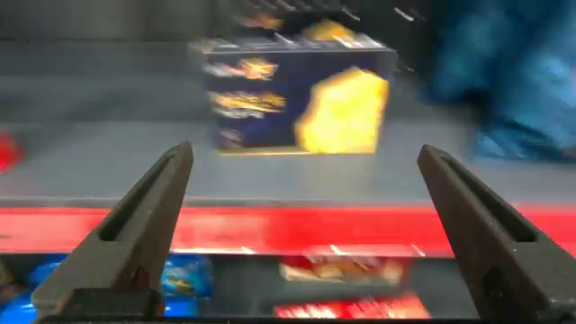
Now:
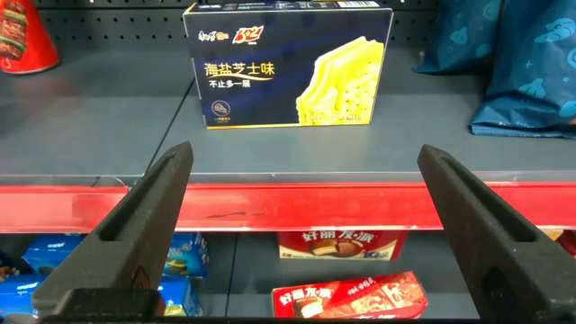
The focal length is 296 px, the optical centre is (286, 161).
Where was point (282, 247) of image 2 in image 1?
[288, 271]
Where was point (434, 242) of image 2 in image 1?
[440, 268]
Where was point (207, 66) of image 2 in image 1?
[223, 99]
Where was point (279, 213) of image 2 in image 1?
[286, 237]
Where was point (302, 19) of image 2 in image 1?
[313, 58]
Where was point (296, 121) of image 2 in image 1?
[302, 147]
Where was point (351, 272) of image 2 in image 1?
[355, 294]
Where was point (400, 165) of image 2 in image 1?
[403, 193]
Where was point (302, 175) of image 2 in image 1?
[308, 201]
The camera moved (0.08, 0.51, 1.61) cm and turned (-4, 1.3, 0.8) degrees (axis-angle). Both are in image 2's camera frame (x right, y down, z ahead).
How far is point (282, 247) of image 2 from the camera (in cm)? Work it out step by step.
Same point in image 1: (288, 271)
Lens distortion: small
Corrected for the turn = (288, 271) rotated by (4, -1.3, -0.8) degrees = (283, 248)
Shift in x = 283 - 282 = 1 px, too small to triangulate
Depth by eye ≈ 59.8 cm
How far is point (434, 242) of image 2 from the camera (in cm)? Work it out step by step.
Same point in image 1: (440, 268)
Lens distortion: small
Corrected for the turn = (440, 268) rotated by (4, -1.3, -0.8) degrees = (430, 242)
Shift in x = 430 - 434 = -4 px, too small to triangulate
Depth by eye ≈ 62.8 cm
